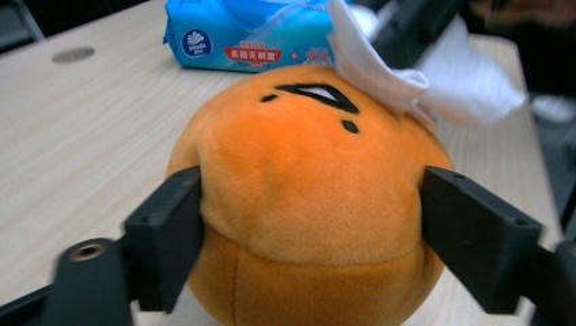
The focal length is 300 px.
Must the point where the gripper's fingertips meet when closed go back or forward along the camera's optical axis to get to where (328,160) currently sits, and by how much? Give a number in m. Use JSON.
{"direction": "back", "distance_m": 0.039}

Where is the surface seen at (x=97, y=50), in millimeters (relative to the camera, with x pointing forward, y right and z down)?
(385, -251, -148)

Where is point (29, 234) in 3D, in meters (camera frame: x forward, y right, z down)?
(0.184, -0.162, 0.045)

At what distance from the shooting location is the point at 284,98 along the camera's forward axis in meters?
0.089

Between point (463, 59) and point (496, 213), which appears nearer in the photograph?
point (496, 213)

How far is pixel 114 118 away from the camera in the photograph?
0.894ft

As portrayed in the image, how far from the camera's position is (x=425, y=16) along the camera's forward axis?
3.92 inches

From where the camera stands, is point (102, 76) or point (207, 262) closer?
point (207, 262)

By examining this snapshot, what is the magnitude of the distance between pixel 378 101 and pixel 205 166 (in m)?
0.066

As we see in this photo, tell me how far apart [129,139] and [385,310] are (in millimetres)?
244

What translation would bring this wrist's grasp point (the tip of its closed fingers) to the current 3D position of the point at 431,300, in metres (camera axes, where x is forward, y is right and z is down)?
(0.036, 0.064, 0.063)

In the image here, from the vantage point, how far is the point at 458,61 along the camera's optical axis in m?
0.112

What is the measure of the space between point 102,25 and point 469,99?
21.13 inches

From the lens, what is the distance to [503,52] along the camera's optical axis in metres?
0.358

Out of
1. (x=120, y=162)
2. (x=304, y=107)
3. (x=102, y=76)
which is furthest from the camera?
(x=102, y=76)

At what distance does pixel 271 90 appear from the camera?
95mm

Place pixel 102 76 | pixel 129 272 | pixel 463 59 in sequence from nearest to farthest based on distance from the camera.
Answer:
pixel 129 272 < pixel 463 59 < pixel 102 76

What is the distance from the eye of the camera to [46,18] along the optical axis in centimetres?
161.7

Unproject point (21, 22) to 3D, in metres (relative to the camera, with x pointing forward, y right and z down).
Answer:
(1.559, -1.417, -0.749)

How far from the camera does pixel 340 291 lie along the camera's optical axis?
0.228 feet

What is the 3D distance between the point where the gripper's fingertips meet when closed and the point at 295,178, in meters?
0.042

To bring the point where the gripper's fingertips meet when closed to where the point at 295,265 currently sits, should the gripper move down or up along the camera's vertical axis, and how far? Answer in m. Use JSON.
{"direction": "down", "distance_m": 0.017}

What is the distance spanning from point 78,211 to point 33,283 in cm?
4.9

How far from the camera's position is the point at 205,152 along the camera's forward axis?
82 millimetres

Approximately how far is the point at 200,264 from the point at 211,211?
0.017 m
